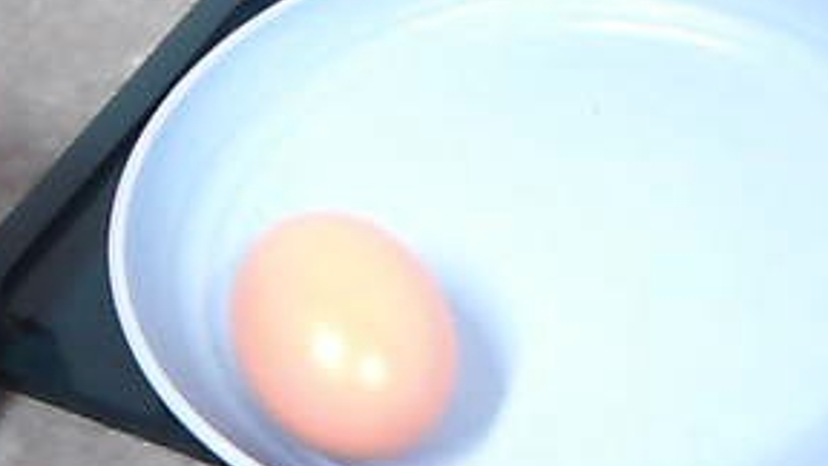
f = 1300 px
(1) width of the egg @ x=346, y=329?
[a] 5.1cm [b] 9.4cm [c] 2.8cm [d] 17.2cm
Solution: a
